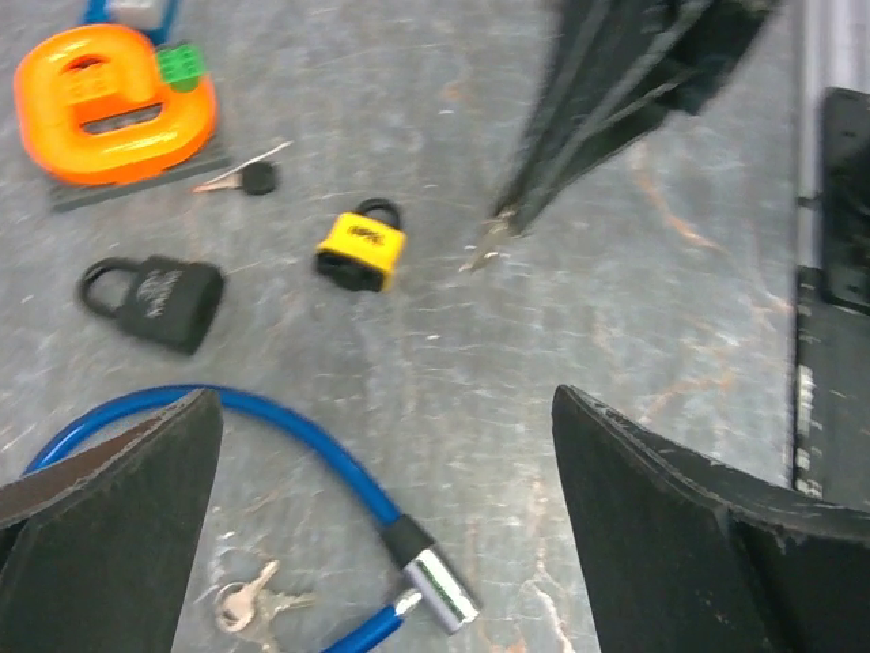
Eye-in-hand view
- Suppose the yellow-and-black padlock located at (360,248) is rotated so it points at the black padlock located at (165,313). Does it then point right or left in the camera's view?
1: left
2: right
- 1
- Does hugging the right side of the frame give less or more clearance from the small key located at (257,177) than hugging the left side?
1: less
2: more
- 2
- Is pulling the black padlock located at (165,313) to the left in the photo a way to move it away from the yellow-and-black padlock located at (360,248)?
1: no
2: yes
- 2
